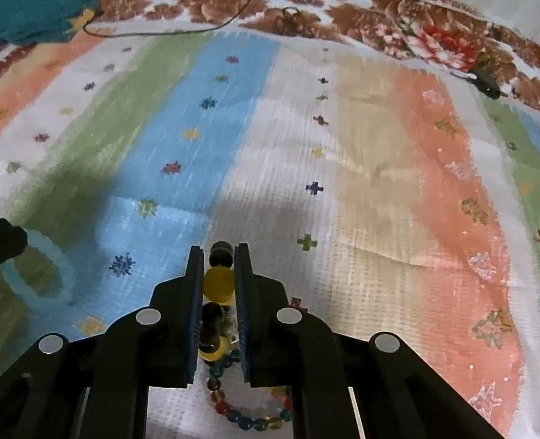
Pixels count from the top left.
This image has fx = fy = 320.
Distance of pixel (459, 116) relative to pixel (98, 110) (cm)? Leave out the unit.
53.2

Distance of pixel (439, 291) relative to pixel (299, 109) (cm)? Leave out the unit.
26.7

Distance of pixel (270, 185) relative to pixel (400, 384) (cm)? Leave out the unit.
25.4

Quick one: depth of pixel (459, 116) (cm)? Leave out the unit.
41.5

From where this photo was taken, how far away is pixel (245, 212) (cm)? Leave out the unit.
27.8

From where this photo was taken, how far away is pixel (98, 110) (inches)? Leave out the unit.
13.8

